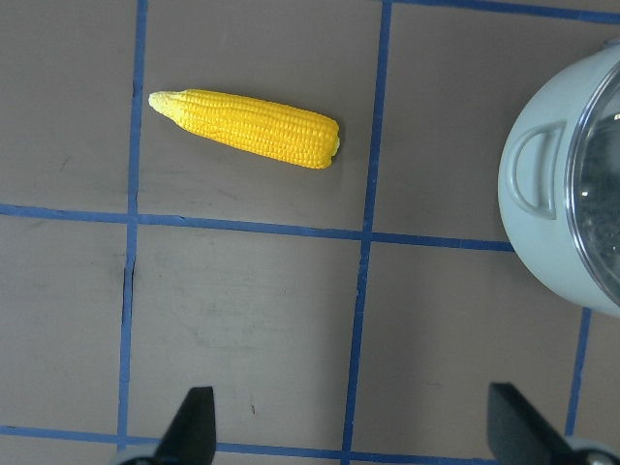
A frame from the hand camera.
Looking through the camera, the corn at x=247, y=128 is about 40.5 cm away.
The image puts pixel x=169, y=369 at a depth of 46.7 cm.
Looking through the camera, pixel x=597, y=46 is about 44.6 cm away.
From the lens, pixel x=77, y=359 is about 46.5 cm away.
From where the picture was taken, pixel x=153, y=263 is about 45.7 cm away.
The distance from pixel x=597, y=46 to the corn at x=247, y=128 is 35.8 cm.
